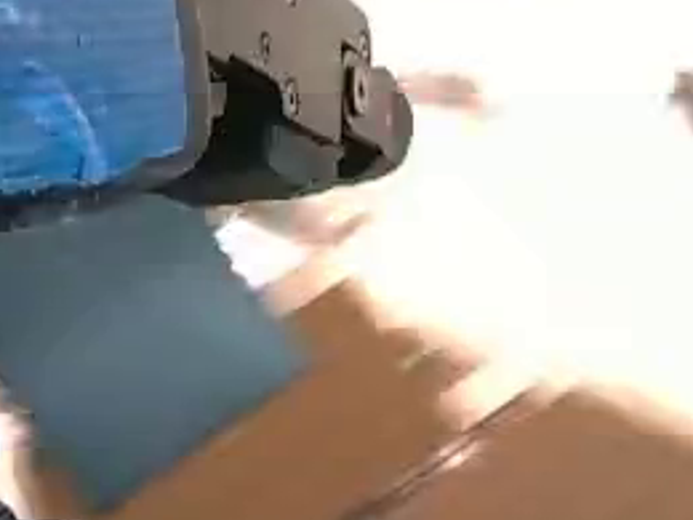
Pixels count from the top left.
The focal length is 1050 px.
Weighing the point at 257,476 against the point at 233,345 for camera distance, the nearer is the point at 233,345.
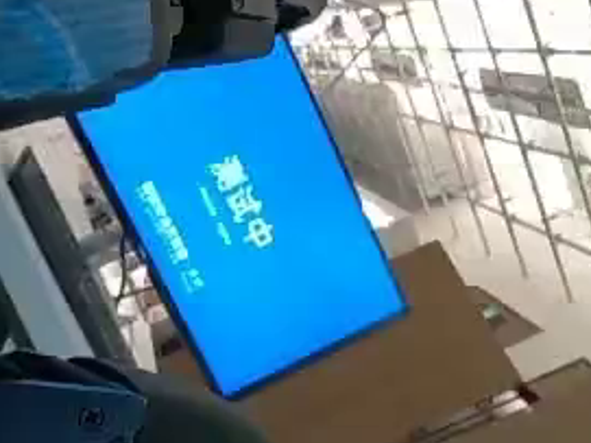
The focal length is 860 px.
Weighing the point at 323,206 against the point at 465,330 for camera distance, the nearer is the point at 323,206.
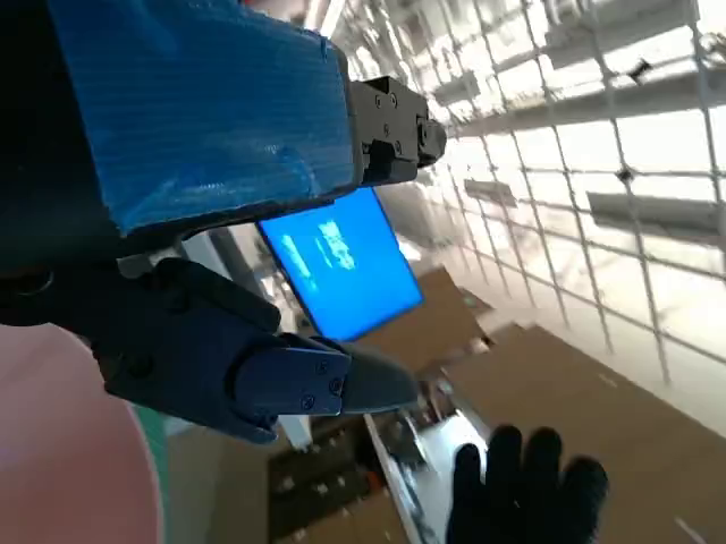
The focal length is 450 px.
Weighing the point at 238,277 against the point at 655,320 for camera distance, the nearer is the point at 238,277.
